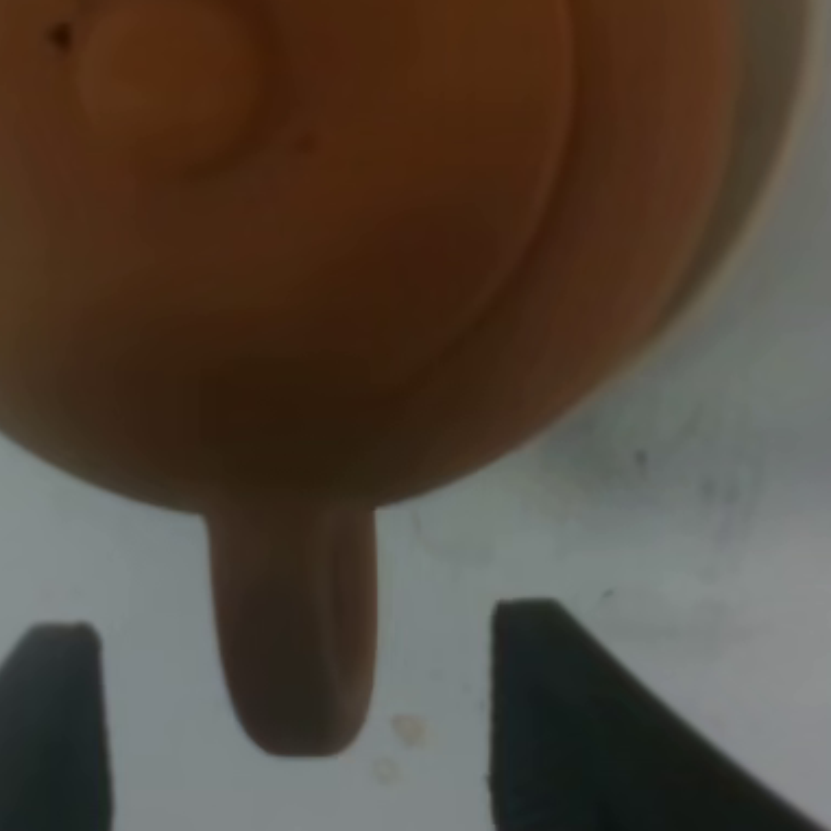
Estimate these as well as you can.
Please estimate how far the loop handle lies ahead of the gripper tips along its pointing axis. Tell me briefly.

Looks like 0.006m.

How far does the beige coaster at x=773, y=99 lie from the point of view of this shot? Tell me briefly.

Depth: 0.155m.

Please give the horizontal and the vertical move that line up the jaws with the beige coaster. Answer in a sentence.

Shift 0.061m to the right and 0.040m up.

